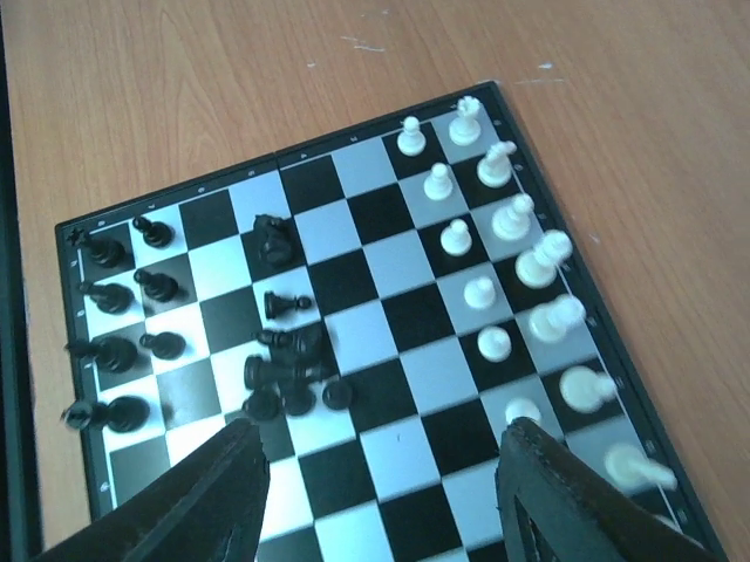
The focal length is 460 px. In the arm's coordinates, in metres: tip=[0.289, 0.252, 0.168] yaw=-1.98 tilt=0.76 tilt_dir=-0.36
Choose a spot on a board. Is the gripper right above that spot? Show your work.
Board: pixel (383, 479)
Spot straight below the gripper: (396, 433)
Error right in the image ≈ -0.006 m
Error up in the image ≈ -0.021 m
Image right, in the arm's axes = (cos(yaw), sin(yaw)) = (cos(-1.98), sin(-1.98)) = (-0.398, -0.917)
Image up, in the arm's axes = (-sin(yaw), cos(yaw)) = (0.917, -0.398)
Move = error right * image right + error up * image up = -0.006 * (-0.398, -0.917) + (-0.021) * (0.917, -0.398) = (-0.017, 0.014) m
New position = tip + move = (0.289, 0.252) + (-0.017, 0.014) = (0.272, 0.266) m
Distance to move = sqrt((-0.017)^2 + 0.014^2) = 0.022 m
Lined up (within 0.02 m)? 0.022 >= 0.02, so no
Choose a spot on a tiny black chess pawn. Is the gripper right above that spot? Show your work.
Tiny black chess pawn: pixel (159, 287)
Spot straight below the gripper: (396, 433)
Error right in the image ≈ -0.128 m
Error up in the image ≈ 0.075 m
Image right, in the arm's axes = (cos(yaw), sin(yaw)) = (cos(-1.98), sin(-1.98)) = (-0.398, -0.917)
Image up, in the arm's axes = (-sin(yaw), cos(yaw)) = (0.917, -0.398)
Move = error right * image right + error up * image up = -0.128 * (-0.398, -0.917) + 0.075 * (0.917, -0.398) = (0.120, 0.088) m
New position = tip + move = (0.289, 0.252) + (0.120, 0.088) = (0.409, 0.340) m
Distance to move = sqrt(0.120^2 + 0.088^2) = 0.149 m
Lined up (within 0.02 m)? 0.149 >= 0.02, so no
